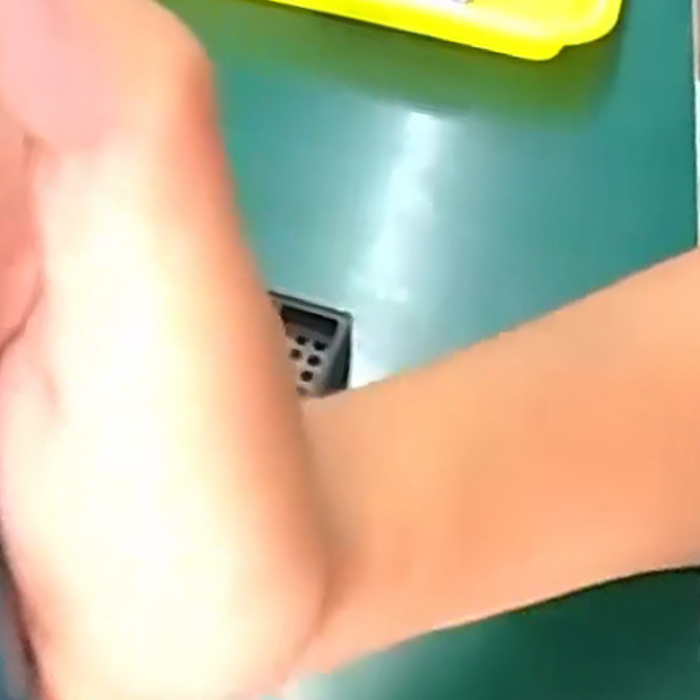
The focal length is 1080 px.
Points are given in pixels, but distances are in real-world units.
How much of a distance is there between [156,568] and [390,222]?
26.7 centimetres

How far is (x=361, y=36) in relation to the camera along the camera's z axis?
1.495ft

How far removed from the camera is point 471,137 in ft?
1.358

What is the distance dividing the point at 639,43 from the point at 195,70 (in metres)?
0.383

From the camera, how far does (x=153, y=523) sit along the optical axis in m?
0.131

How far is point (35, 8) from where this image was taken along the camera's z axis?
0.317ft

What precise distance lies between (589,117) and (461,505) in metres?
0.278

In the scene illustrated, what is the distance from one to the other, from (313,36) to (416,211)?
115 mm

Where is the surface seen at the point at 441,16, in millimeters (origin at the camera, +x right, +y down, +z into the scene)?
(37, -135, 420)

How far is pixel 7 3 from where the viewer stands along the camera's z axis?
9.6 centimetres

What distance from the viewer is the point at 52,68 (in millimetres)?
100

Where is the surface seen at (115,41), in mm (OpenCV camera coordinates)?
(-23, -30, 101)

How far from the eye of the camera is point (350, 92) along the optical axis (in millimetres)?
450

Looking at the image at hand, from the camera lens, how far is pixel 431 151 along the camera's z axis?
1.342 ft

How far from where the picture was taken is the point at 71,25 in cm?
9.9

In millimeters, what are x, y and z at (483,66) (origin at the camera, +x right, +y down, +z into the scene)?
(57, -121, 448)
